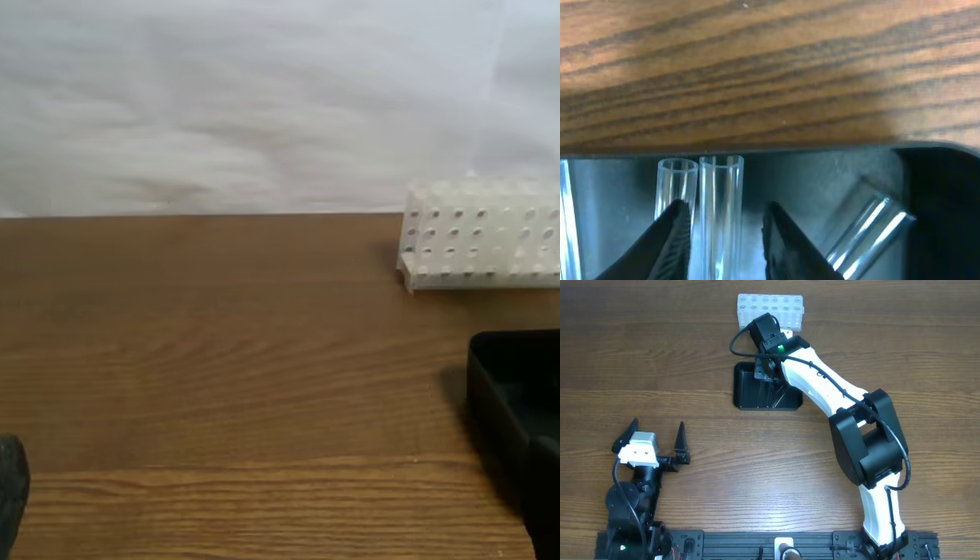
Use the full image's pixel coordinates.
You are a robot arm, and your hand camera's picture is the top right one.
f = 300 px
How much do the fingers need to go left or right to get in line with the black tray @ 948,188? (in cm) right by 7.3 cm
From the fingertips, how far forward (along the gripper axis) is the black tray @ 948,188? (in cm) 1.1 cm
